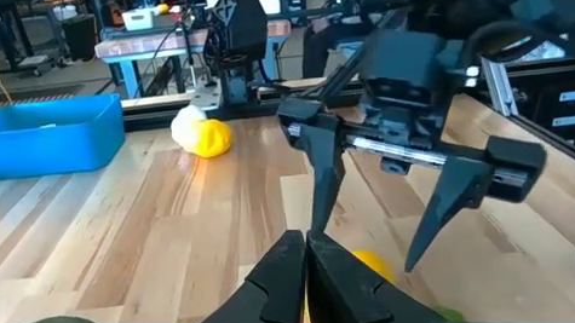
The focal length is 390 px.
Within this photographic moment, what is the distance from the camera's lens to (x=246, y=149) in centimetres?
51.0

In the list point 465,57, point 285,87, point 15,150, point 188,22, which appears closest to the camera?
point 465,57

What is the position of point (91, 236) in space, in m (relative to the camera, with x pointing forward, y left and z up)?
(0.364, 0.188, -0.072)

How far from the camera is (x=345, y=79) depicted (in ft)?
2.02

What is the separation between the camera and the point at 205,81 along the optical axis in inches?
27.31

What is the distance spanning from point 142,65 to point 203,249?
1.47 metres

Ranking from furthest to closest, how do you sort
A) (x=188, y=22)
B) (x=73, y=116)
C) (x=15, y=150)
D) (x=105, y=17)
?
(x=105, y=17) > (x=188, y=22) > (x=73, y=116) > (x=15, y=150)

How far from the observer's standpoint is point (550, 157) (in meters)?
0.42

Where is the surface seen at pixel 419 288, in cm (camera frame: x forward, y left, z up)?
(27.6, -9.3, -9.0)

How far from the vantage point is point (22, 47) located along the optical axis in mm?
4129

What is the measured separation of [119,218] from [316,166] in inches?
8.92

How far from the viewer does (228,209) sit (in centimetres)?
38.6

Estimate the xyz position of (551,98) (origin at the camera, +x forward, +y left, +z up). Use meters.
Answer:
(0.625, -0.408, 0.097)

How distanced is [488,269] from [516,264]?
2.2 cm

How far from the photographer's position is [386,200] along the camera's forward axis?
37.9 centimetres

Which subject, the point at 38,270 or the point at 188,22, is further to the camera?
the point at 188,22

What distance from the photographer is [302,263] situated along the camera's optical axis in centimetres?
8.1

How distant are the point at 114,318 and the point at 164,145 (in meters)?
0.31

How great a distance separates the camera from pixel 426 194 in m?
0.38

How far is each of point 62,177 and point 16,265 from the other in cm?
17.3

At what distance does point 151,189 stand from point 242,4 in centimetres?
27.7

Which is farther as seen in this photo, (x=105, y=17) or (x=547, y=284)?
(x=105, y=17)

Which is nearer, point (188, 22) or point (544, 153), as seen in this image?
point (544, 153)
